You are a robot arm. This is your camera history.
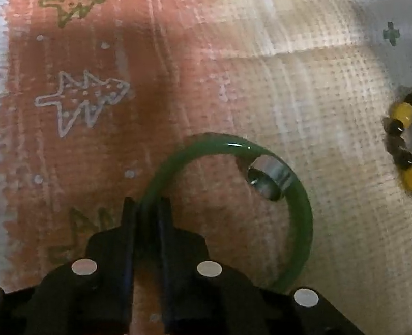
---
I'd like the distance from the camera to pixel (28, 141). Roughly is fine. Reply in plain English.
Pixel (28, 141) sits 0.12 m from the camera.
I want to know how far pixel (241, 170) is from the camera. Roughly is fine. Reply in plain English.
Along the camera's viewing axis, pixel (241, 170) is 0.13 m out.
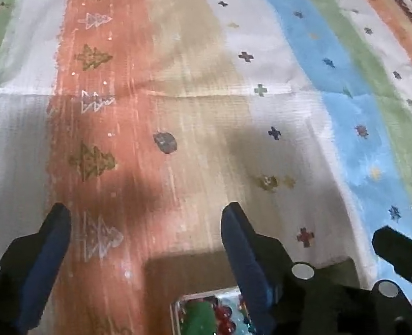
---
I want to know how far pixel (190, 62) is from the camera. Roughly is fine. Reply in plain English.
As far as I can tell, pixel (190, 62) is 0.35 m from the camera.
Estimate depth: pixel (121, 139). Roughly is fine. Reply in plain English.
From the lens, pixel (121, 139) is about 0.28 m away.
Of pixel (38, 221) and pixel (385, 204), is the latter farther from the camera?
Yes
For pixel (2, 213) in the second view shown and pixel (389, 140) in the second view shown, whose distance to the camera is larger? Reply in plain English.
Of the pair pixel (2, 213) in the second view shown and pixel (389, 140) in the second view shown, the one farther out is pixel (389, 140) in the second view shown.
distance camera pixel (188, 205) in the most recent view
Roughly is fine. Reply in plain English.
The camera sees pixel (188, 205) in the most recent view at a depth of 0.27 m.
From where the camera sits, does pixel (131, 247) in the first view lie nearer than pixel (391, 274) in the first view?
Yes
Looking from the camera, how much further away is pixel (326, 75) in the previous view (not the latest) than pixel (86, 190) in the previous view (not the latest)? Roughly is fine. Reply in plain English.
Pixel (326, 75) in the previous view (not the latest) is farther from the camera than pixel (86, 190) in the previous view (not the latest) by 0.03 m.
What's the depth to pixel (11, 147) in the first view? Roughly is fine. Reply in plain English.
The estimated depth of pixel (11, 147) in the first view from the camera is 0.12 m.
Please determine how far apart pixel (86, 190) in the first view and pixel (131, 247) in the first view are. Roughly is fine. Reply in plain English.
The direct distance between pixel (86, 190) in the first view and pixel (131, 247) in the first view works out to 0.04 m.
